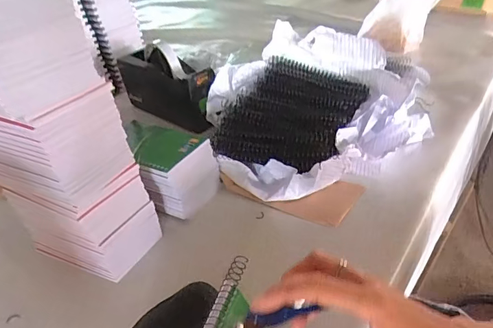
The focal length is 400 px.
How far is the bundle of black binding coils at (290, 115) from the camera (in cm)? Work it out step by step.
Edge pixels: (220, 113), (337, 153)
Physical size ≈ 18.1 cm
Size in pixels = √((337 - 220)² + (153 - 113)²) = 124 px
Distance from the camera = focal length · physical size / size in pixels = 400 · 18.1 / 124 = 58.4 cm
